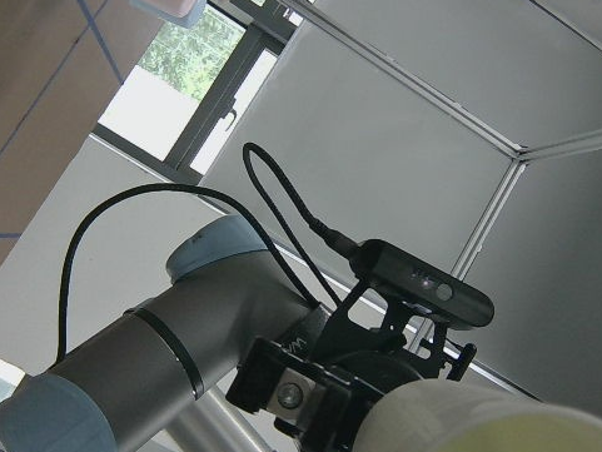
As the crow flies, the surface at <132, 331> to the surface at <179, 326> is 0.1ft.
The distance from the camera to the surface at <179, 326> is 1.4ft.
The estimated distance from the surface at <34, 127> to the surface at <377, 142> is 6.4ft.
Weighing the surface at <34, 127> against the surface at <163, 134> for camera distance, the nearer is the surface at <34, 127>.
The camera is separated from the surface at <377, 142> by 9.0ft.
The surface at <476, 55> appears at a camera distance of 9.4ft.
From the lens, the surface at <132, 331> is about 1.4ft away.
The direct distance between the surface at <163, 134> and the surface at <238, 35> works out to 2.0ft.
